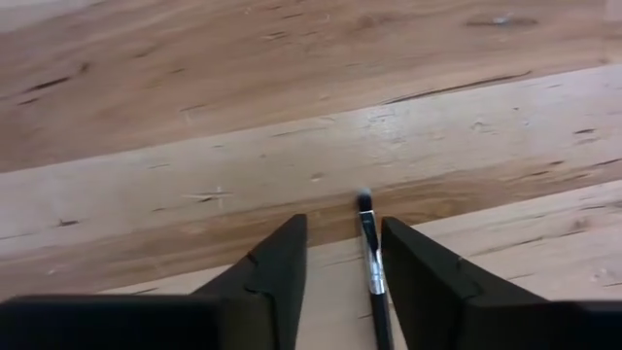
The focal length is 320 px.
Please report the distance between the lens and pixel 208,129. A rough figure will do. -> About 9 centimetres
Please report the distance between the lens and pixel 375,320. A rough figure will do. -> About 11 centimetres
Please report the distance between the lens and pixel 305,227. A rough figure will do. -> About 10 centimetres
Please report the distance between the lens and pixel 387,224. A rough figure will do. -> About 10 centimetres
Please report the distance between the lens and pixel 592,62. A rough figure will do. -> About 10 centimetres
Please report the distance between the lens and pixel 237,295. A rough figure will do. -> About 6 centimetres
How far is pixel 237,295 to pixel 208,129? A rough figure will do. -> About 5 centimetres
